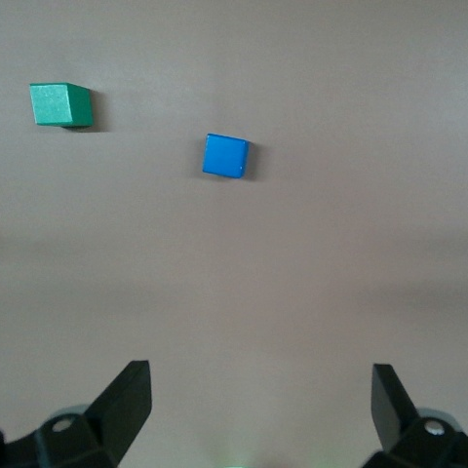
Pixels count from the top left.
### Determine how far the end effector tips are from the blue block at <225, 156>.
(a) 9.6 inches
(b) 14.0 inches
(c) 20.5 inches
b

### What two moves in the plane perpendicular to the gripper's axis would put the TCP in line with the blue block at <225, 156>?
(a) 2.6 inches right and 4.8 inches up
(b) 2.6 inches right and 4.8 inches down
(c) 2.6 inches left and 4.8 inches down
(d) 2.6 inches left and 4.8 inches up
d

